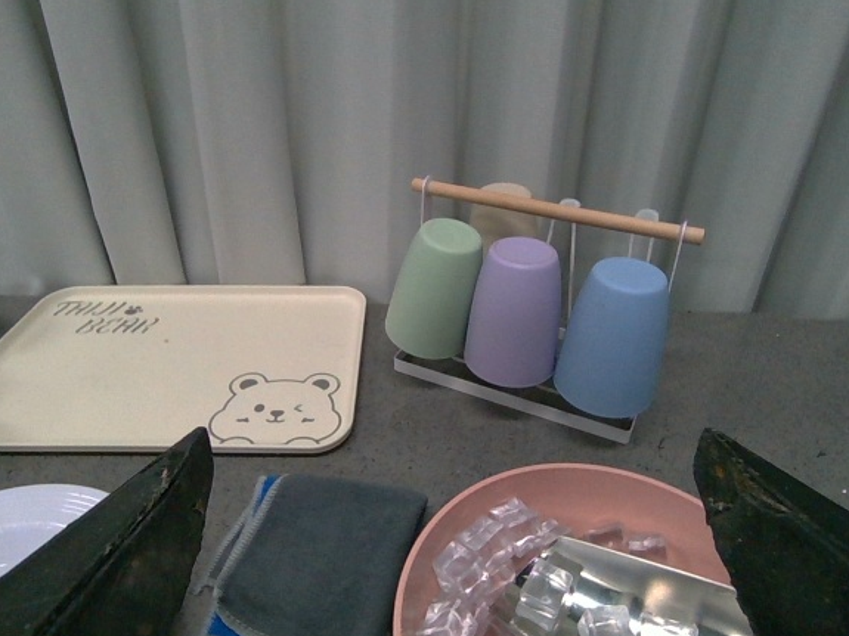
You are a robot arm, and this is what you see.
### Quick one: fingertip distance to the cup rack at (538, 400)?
approx. 44.3 cm

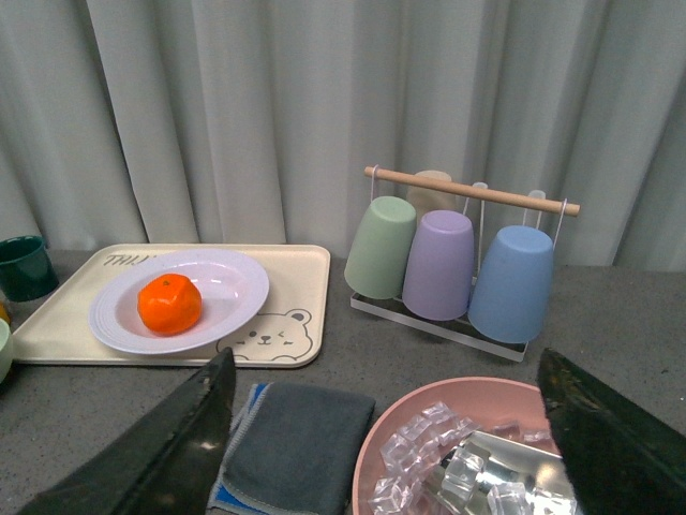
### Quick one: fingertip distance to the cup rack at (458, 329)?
approx. 44.4 cm

